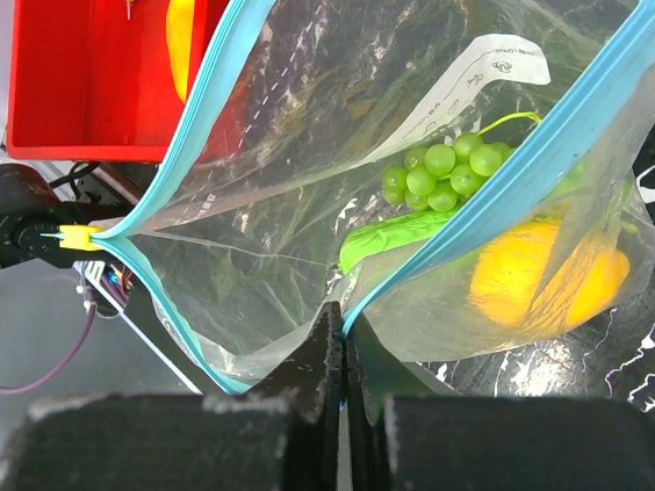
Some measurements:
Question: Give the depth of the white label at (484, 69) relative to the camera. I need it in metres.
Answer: About 0.331m

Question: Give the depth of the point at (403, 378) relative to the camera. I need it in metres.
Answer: About 0.086m

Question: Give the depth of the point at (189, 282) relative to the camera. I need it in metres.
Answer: About 0.459m

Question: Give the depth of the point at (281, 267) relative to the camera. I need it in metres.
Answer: About 0.420m

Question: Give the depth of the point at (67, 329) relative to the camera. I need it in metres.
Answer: About 0.582m

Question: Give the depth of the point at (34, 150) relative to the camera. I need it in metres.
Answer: About 0.489m

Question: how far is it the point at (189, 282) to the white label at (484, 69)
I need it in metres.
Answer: About 0.329m

